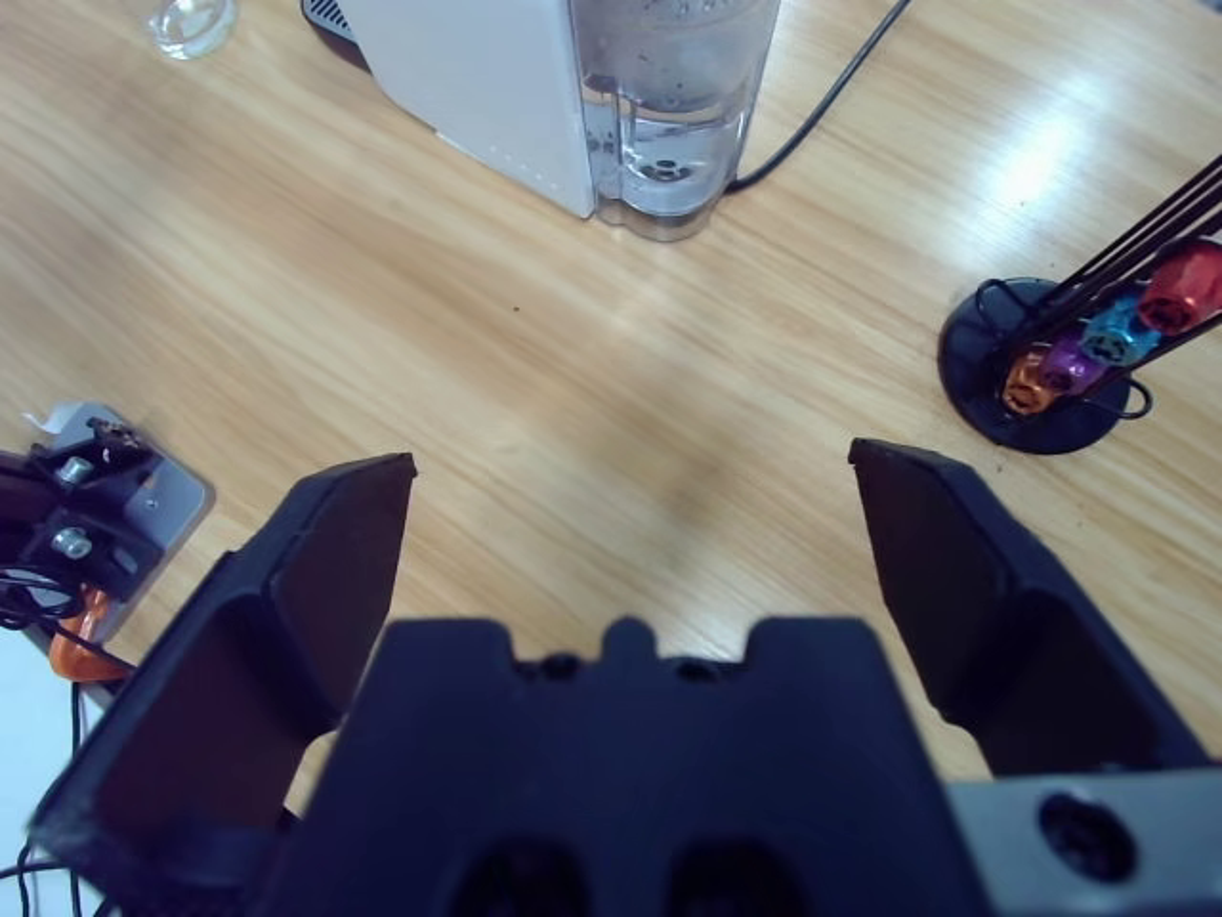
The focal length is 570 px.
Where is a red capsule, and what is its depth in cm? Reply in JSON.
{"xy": [1180, 297], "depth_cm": 20.6}
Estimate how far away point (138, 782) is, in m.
0.05
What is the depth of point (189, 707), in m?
0.06
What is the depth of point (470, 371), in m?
0.35
